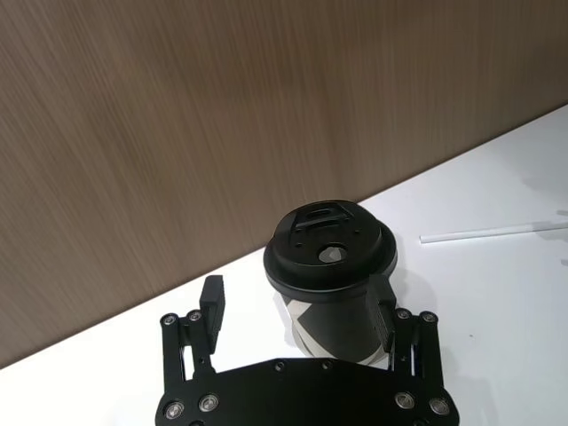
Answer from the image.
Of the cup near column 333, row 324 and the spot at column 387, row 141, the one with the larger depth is the spot at column 387, row 141.
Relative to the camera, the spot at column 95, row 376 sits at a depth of 11.9 in.
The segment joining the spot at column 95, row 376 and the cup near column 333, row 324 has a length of 8.9 in.
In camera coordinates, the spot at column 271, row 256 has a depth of 8.9 in.
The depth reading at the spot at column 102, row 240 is 13.4 in.
